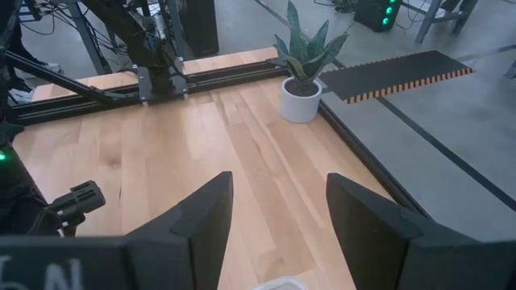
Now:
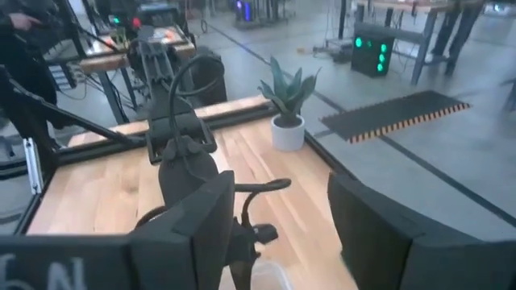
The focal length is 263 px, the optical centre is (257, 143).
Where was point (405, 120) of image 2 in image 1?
[407, 82]
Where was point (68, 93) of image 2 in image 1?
[33, 26]
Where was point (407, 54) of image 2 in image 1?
[417, 7]
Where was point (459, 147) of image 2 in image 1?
[456, 115]
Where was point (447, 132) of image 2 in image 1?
[446, 98]
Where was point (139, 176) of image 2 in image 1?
[122, 146]
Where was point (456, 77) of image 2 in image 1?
[463, 37]
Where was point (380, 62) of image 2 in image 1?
[387, 14]
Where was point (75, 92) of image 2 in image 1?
[41, 25]
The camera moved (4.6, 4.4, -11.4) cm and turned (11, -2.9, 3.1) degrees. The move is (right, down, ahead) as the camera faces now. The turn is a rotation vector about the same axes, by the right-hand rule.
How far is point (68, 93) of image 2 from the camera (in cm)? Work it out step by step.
Match in image 1: (33, 26)
Lens distortion: small
With the camera's turn undone = (33, 26) rotated by (-11, 2.9, -3.1) degrees = (63, 96)
Disparity in x = 63 − 68 = -5 px, too small to triangulate
Depth by eye ≈ 190.1 cm
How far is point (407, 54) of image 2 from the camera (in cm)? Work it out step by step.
Match in image 1: (417, 7)
Lens distortion: small
With the camera's turn undone = (417, 7) rotated by (-11, 2.9, -3.1) degrees = (416, 55)
Disparity in x = 416 − 407 = 9 px, too small to triangulate
Depth by eye ≈ 333.5 cm
